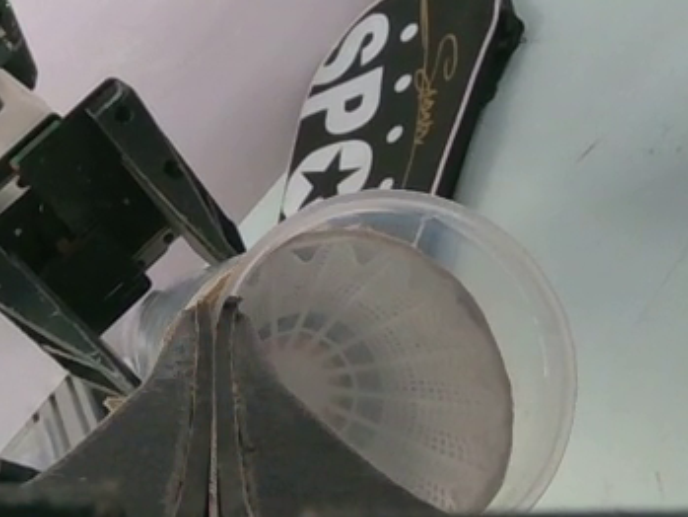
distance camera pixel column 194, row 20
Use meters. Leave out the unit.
0.863
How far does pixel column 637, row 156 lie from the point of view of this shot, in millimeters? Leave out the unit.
620
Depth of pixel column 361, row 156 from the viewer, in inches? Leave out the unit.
31.5
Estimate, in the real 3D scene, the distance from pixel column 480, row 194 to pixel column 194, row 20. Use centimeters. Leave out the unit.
36.6
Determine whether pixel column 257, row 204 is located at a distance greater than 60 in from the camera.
no
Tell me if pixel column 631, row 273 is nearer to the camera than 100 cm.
yes
